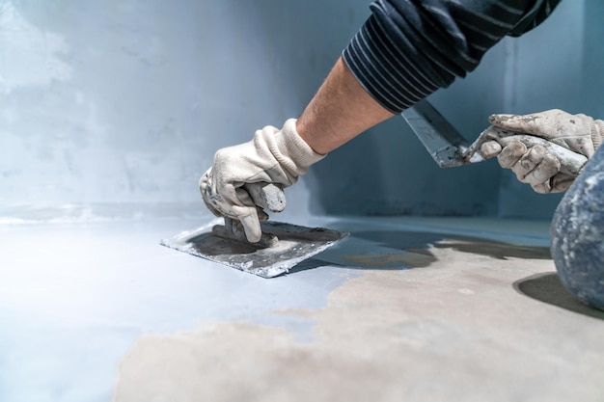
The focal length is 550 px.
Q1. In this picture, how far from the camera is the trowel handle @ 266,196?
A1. roughly 76.6 cm

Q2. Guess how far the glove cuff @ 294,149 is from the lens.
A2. roughly 75.2 cm

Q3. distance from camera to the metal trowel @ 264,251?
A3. roughly 78.1 cm

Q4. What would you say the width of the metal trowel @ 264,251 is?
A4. roughly 13.4 cm

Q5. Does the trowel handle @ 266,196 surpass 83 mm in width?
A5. no

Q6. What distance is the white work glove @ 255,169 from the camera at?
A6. roughly 75.8 cm

